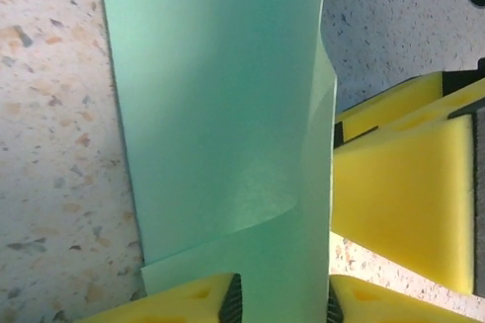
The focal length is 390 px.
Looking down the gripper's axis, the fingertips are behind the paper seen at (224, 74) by 0.05 metres.
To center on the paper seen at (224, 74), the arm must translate left.
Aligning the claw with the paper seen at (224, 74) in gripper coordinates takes 0.02 metres left and 0.04 metres up.
